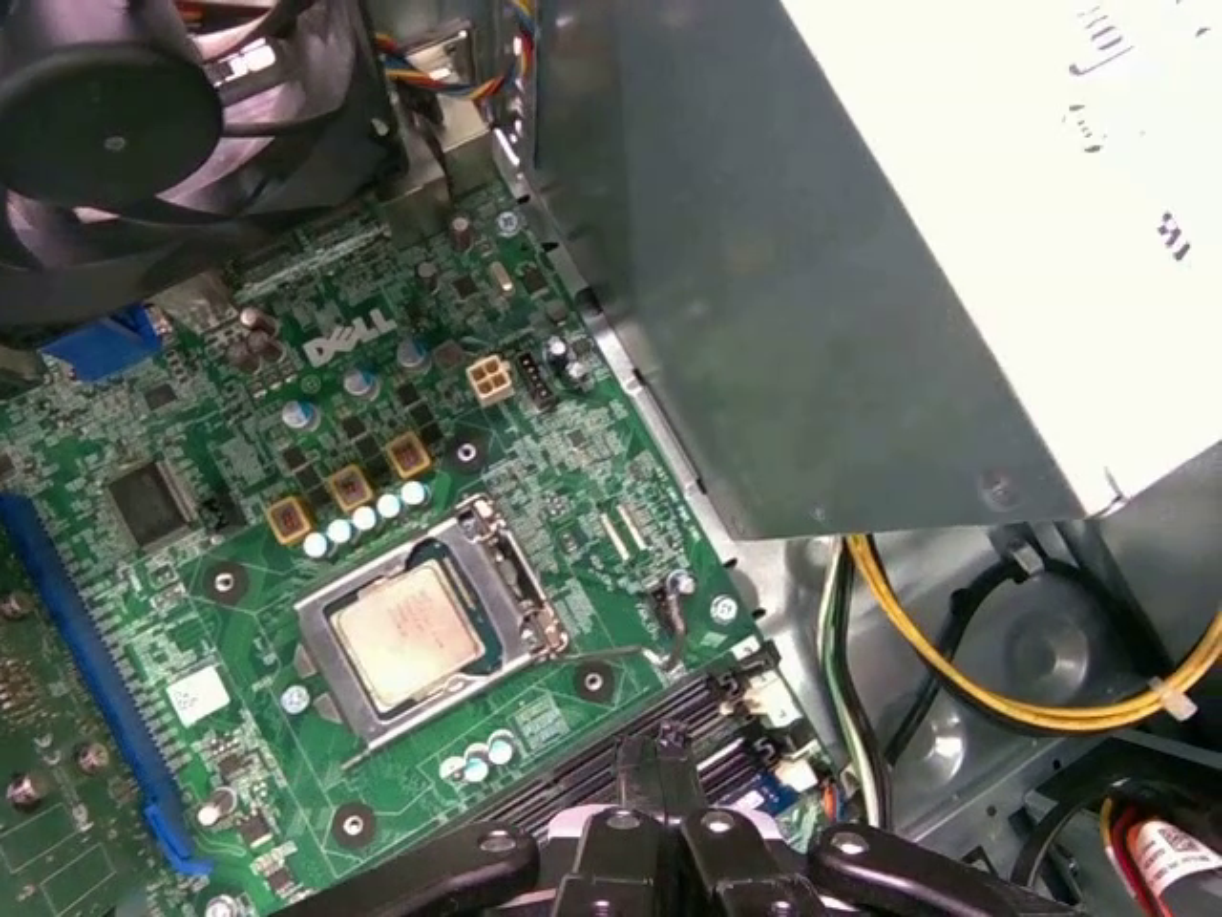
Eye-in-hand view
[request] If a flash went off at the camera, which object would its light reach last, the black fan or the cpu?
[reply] The cpu.
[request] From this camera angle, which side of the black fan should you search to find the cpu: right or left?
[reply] Right.
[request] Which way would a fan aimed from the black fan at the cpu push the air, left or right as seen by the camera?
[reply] Right.
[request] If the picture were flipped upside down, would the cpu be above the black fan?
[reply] Yes.
